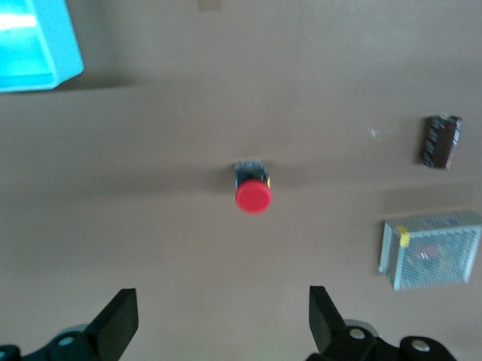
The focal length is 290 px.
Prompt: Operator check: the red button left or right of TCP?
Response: right

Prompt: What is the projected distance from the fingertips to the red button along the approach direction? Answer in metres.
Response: around 0.149 meters

